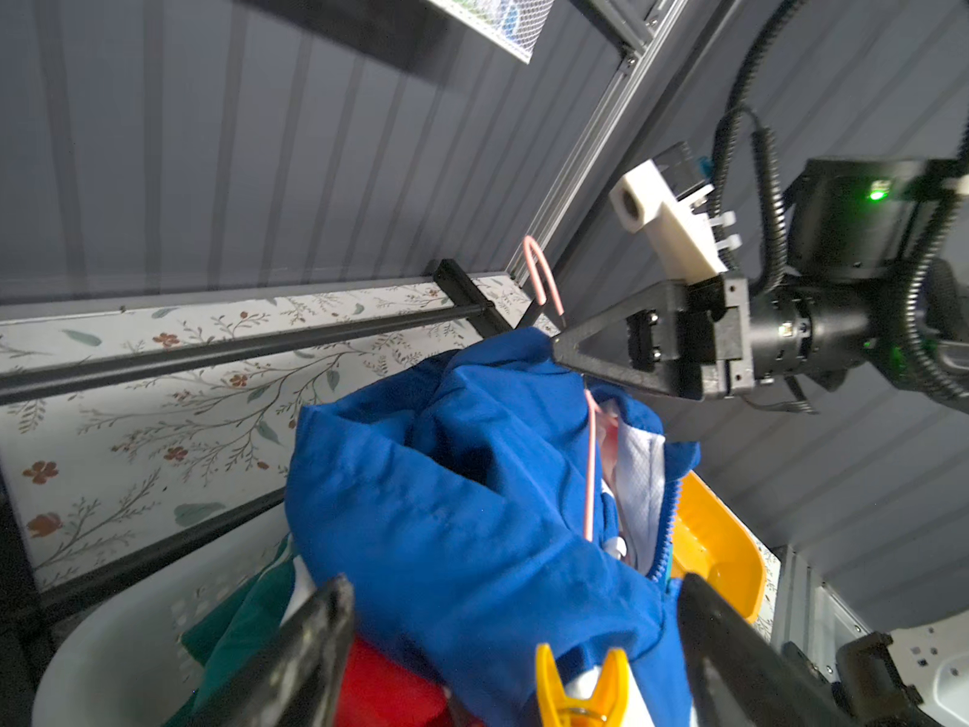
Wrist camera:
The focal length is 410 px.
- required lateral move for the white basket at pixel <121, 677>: left
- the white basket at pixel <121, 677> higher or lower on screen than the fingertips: lower
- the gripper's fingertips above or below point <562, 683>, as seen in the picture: above
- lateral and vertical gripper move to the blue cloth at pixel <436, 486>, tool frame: 3.2 cm left and 3.7 cm down
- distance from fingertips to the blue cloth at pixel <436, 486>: 8.8 cm
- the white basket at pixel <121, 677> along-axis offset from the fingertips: 4.3 cm
